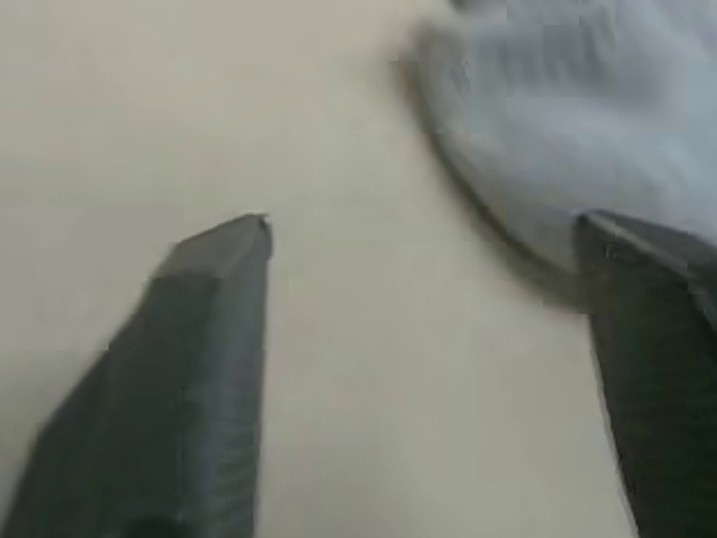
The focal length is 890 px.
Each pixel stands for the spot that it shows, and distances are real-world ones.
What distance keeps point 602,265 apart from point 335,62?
9.3cm

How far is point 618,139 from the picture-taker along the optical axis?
0.513ft

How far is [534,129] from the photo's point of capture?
151mm

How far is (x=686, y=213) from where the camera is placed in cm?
15.6

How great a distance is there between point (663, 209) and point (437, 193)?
1.58 inches

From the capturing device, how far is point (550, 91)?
0.16 metres

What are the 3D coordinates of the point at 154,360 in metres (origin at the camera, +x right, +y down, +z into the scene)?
(-0.015, 0.006, 0.065)

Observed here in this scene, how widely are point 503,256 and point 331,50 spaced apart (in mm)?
51

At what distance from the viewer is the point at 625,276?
0.08 metres

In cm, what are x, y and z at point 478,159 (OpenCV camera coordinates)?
(2.0, -1.9, 15.0)

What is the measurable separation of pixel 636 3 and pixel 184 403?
0.14m

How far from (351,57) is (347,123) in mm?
17

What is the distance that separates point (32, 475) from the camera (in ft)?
0.20

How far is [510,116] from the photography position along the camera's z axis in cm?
15.1

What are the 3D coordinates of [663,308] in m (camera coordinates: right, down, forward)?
(0.025, 0.003, 0.075)

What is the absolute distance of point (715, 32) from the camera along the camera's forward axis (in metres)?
0.19

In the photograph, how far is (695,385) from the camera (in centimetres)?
6.9
